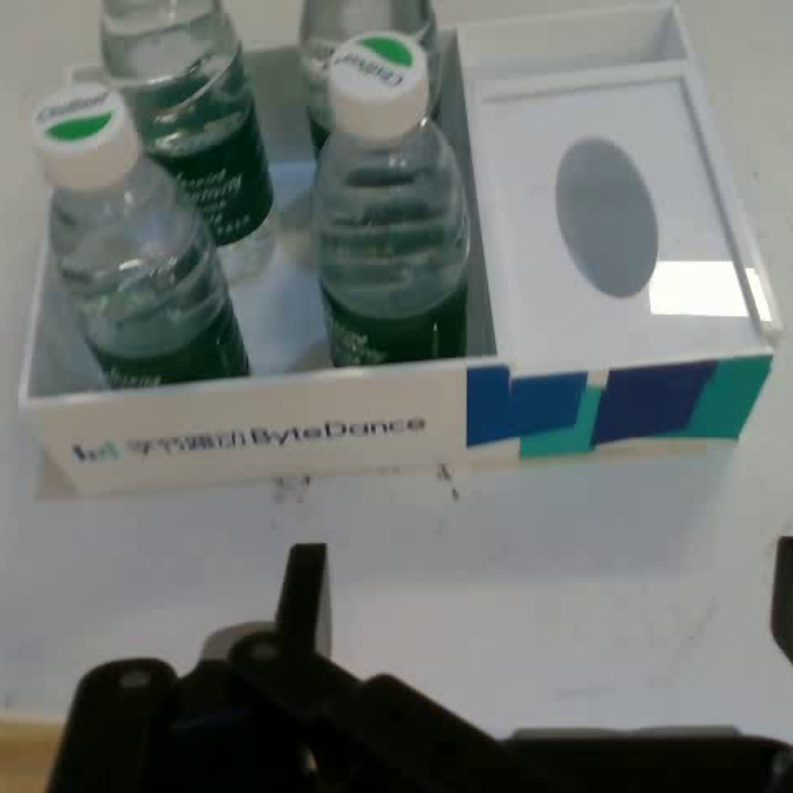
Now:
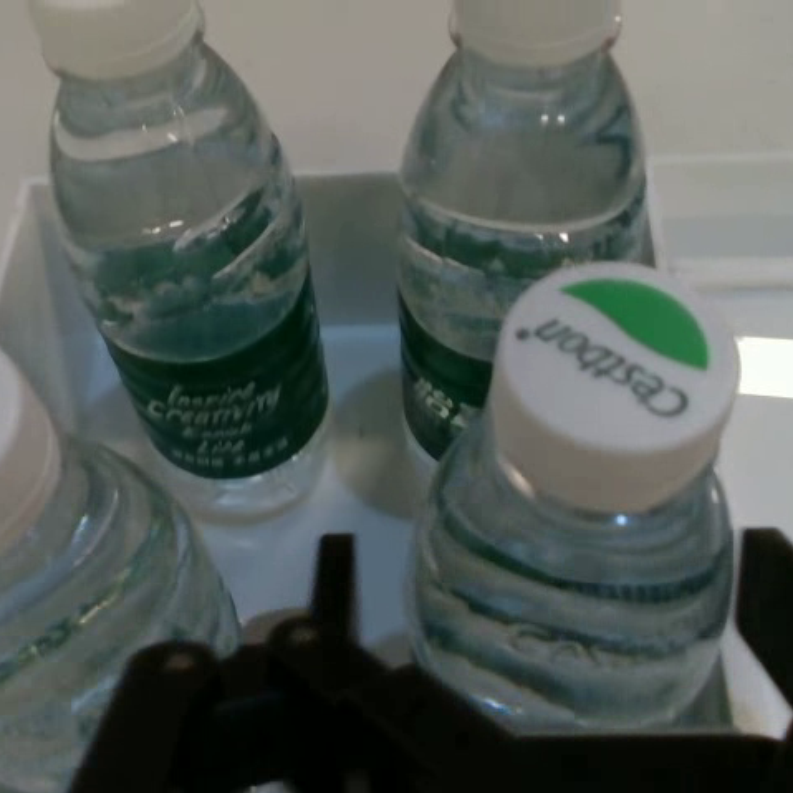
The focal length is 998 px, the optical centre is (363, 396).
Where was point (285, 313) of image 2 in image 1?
[240, 125]
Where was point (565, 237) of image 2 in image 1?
hidden
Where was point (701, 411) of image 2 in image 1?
[407, 82]
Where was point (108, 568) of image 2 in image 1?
[163, 205]
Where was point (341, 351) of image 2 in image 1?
[282, 179]
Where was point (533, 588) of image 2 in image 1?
[361, 195]
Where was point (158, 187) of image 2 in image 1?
[162, 42]
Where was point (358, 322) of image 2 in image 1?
[292, 160]
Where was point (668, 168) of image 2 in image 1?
[473, 29]
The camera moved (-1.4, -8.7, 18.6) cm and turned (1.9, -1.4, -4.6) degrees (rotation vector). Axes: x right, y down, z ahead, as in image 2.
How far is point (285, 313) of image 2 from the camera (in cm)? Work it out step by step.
Same point in image 1: (240, 125)
Lens distortion: small
Without the rotation = (240, 125) rotated by (-1.9, 1.4, 4.6) degrees = (286, 153)
Shift in y = 153 − 313 = -160 px
Pixels from centre = 153 − 396 = -243 px
Depth = (focal length × move down − pixels from centre × move ahead) ÷ shift = (998 × (-8.7) − (-243) × 18.6) ÷ (-160) = (-8682.6 − (-4519.8)) ÷ (-160) = -4162.8 ÷ (-160) = 26.0 cm
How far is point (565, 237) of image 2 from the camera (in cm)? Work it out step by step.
Same point in image 1: hidden, so can't triangulate
Estimated depth ≈ 21.8 cm
